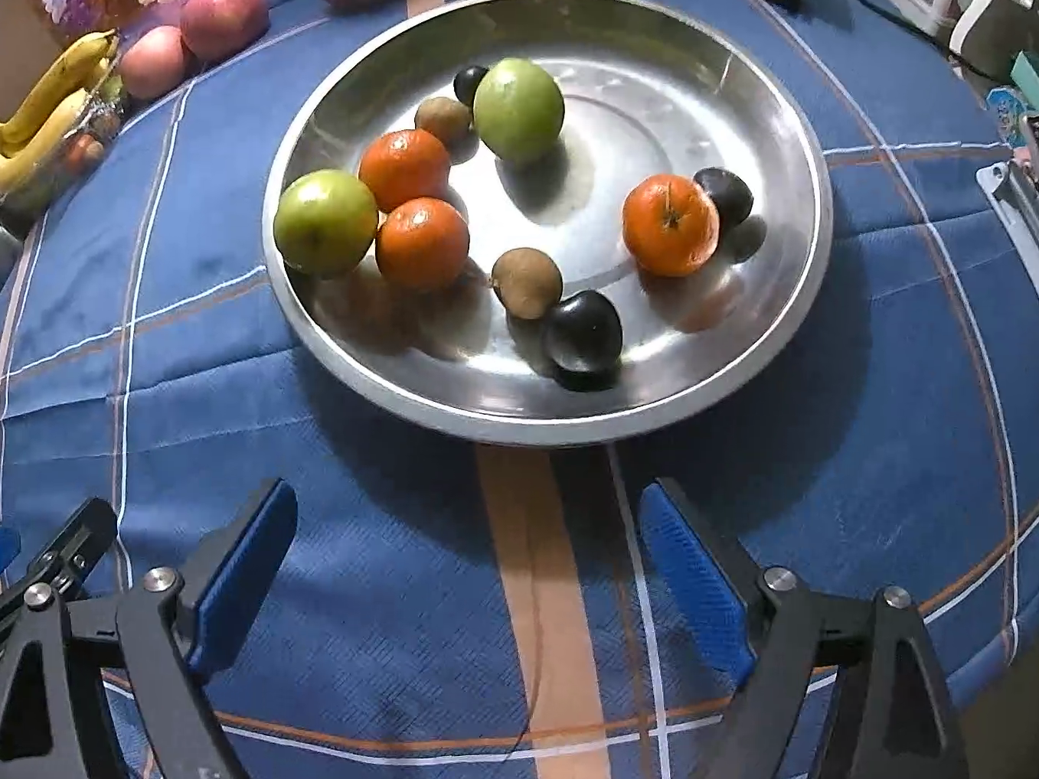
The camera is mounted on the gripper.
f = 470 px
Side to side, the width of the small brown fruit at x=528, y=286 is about 2.2 cm.
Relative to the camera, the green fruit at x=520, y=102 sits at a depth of 16.5 cm.
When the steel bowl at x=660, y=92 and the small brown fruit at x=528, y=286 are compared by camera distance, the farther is the steel bowl.
